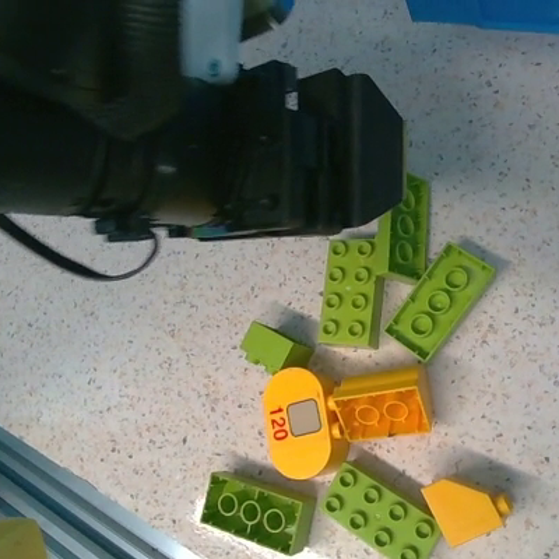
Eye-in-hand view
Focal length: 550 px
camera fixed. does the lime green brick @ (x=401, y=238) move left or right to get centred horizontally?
left
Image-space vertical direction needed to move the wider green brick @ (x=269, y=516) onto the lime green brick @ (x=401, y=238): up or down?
up
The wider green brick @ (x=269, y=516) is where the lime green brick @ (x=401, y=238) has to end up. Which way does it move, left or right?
left
